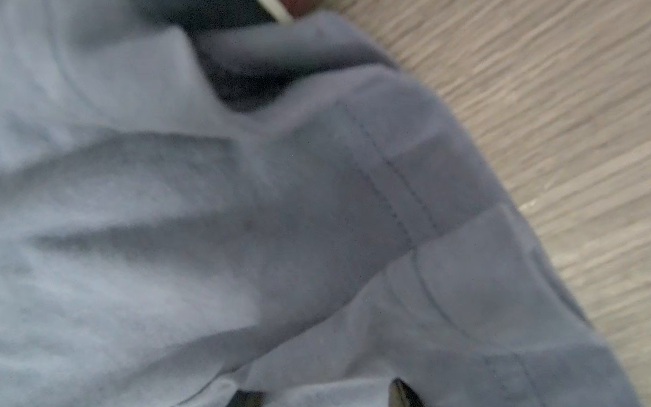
Question: Would you say pixel (159, 237) sits under 10 cm away from the camera? Answer yes or no.
Answer: Yes.

Question: Compute the norm of the vector from pixel (635, 330) to pixel (159, 237).
Answer: 12.6 cm.

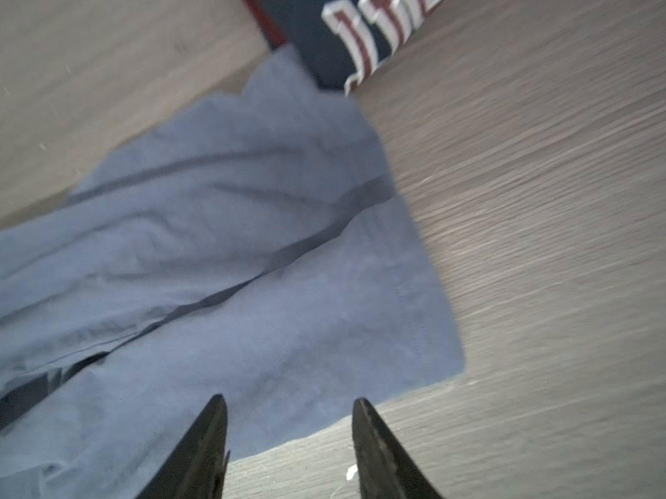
Question: Would you say pixel (13, 20) sits under 9 cm away from the camera? Answer yes or no.
Answer: No.

Question: Compute the norm of the vector from pixel (475, 470) to pixel (373, 291).
Answer: 13.3 cm.

